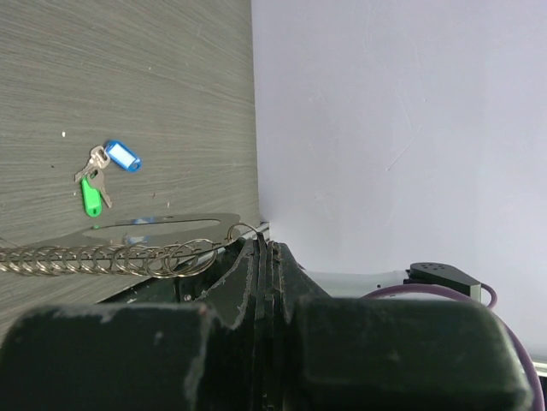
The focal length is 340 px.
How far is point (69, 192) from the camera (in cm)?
34.8
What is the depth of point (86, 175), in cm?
36.2
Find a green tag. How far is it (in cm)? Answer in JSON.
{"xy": [91, 194], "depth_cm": 36.9}
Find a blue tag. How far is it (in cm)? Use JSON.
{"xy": [126, 158], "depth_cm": 40.5}
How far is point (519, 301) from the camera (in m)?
0.711
